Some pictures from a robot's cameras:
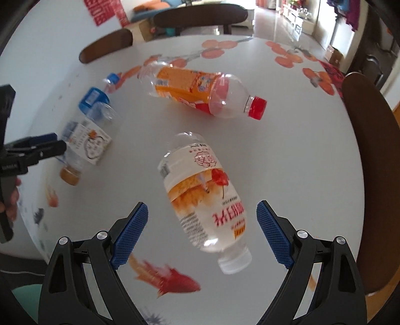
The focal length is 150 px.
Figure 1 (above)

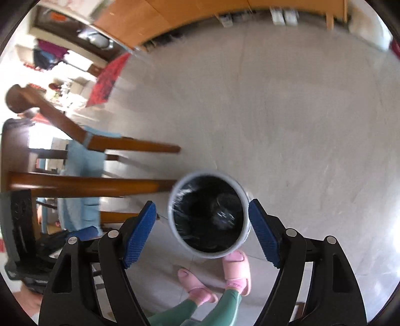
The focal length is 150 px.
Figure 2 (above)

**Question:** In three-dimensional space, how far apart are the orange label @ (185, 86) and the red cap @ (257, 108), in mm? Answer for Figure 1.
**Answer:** approximately 97 millimetres

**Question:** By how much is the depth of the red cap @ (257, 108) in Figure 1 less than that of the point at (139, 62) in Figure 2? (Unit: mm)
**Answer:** 1000 millimetres

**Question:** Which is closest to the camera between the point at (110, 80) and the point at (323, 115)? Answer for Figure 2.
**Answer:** the point at (323, 115)

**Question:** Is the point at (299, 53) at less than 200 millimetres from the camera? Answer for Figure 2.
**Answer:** nope

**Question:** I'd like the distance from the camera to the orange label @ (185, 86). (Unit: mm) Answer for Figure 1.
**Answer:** approximately 185 millimetres

